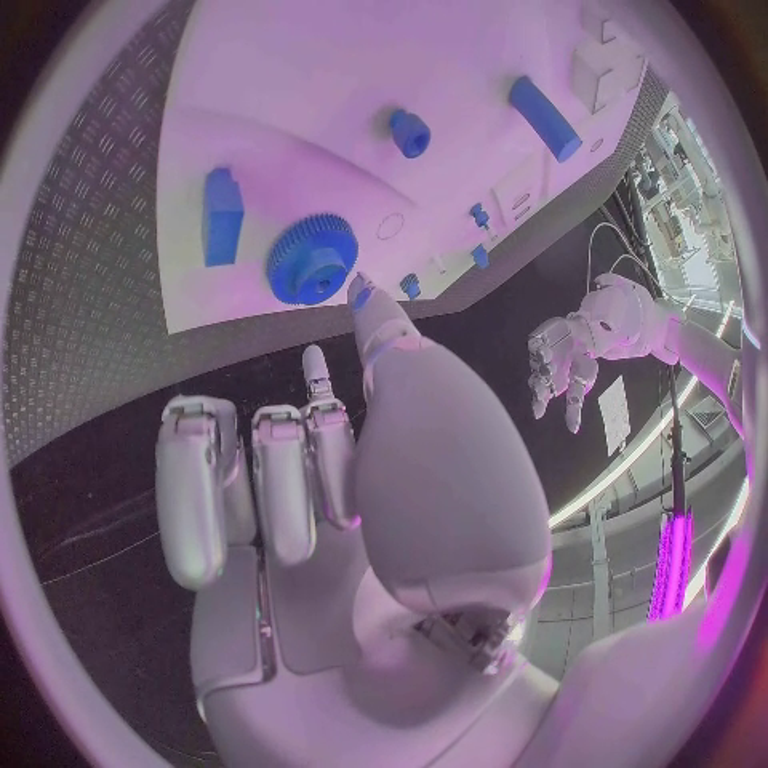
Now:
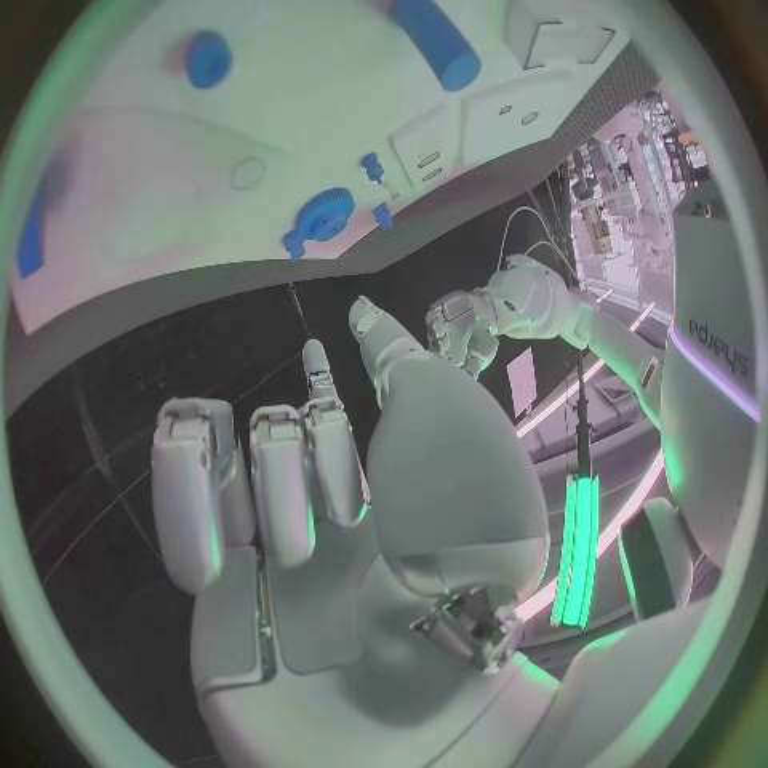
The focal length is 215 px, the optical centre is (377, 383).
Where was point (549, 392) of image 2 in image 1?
[643, 424]
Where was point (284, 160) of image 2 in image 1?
[416, 215]
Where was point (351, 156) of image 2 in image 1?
[463, 207]
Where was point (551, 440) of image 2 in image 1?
[645, 482]
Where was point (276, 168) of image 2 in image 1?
[409, 221]
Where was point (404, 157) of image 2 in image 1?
[502, 202]
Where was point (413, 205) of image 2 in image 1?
[504, 242]
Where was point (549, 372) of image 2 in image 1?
[643, 401]
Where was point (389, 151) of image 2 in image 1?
[491, 199]
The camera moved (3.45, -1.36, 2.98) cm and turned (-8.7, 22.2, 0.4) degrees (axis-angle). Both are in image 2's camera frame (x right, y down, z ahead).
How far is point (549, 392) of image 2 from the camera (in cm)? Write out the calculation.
Same point in image 1: (643, 424)
Lens distortion: too large to triangulate
Estimated depth: about 122.2 cm
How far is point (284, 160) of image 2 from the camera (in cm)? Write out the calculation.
Same point in image 1: (416, 215)
Lens distortion: too large to triangulate
Estimated depth: about 10.1 cm
